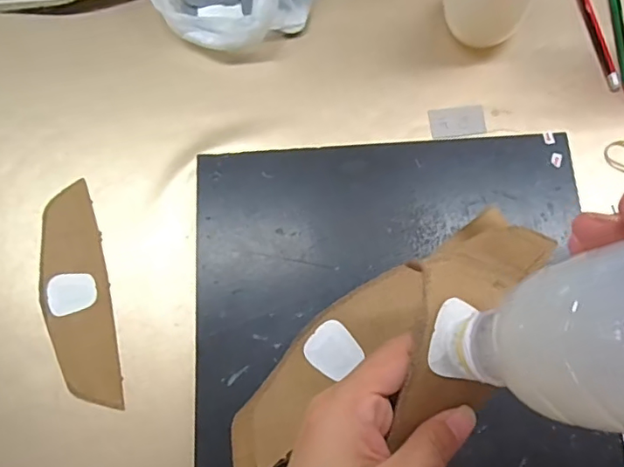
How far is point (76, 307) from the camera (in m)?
0.42
